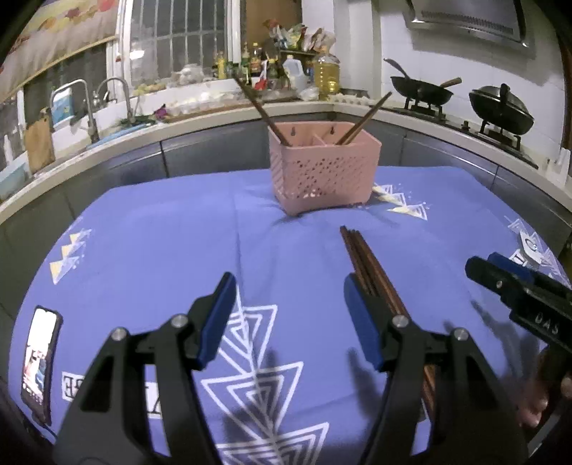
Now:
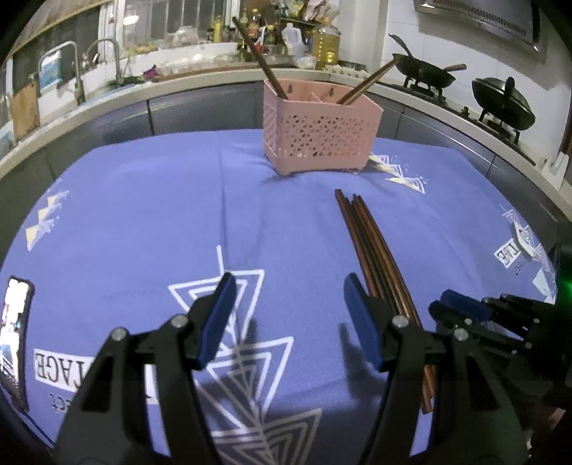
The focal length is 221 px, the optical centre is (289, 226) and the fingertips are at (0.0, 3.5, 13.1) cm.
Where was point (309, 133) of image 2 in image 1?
[313, 175]
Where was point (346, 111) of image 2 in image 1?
[346, 151]
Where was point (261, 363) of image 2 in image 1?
[275, 384]
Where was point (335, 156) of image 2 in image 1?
[339, 193]
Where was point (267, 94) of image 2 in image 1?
[271, 140]
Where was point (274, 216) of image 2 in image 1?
[284, 257]
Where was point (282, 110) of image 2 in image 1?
[286, 157]
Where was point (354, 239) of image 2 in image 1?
[357, 272]
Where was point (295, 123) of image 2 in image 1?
[299, 168]
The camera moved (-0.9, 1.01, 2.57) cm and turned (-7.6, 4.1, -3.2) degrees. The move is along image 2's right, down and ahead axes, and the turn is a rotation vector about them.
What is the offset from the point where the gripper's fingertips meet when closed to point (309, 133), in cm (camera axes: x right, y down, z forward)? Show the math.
Same point in image 1: (313, 175)
Lens distortion: too large to triangulate
Depth ≈ 26.4 cm
Right of the camera ≈ 2.5 cm
Down from the camera ≈ -11.8 cm
Offset = (right, down, depth) - fingertips = (2.5, -11.8, 26.4) - (0.0, 3.5, 13.1) = (2.5, -15.3, 13.3) cm
Between the fingers? no
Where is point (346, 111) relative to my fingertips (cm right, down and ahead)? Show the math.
Same point in image 1: (346, 151)
Lens distortion: too large to triangulate
Depth ≈ 25.5 cm
Right of the camera ≈ 7.4 cm
Down from the camera ≈ -15.0 cm
Offset = (right, down, depth) - fingertips = (7.4, -15.0, 25.5) - (0.0, 3.5, 13.1) = (7.4, -18.5, 12.4) cm
Between the fingers? no
